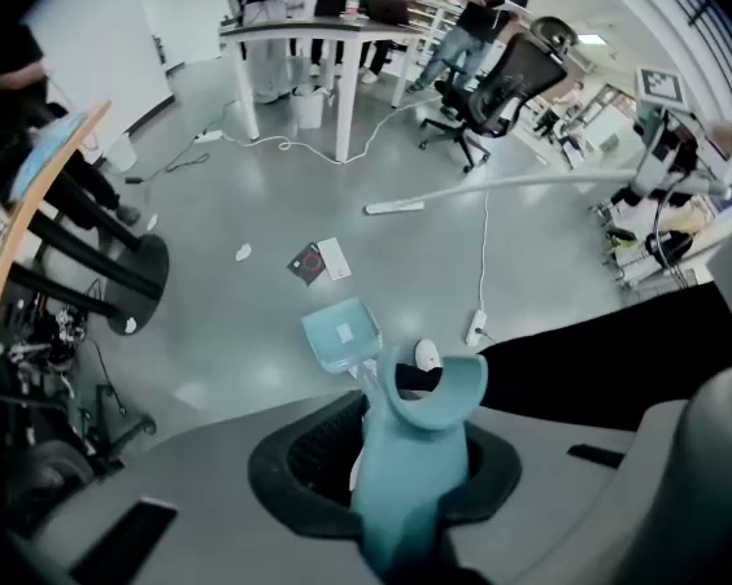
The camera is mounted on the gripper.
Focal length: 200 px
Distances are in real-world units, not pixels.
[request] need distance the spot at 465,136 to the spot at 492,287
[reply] approx. 1304mm
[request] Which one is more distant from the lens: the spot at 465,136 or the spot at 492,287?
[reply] the spot at 465,136
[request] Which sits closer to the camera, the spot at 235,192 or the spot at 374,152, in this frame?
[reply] the spot at 235,192
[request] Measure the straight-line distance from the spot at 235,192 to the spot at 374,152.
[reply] approx. 965mm
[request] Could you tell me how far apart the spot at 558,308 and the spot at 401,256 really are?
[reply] approx. 1273mm
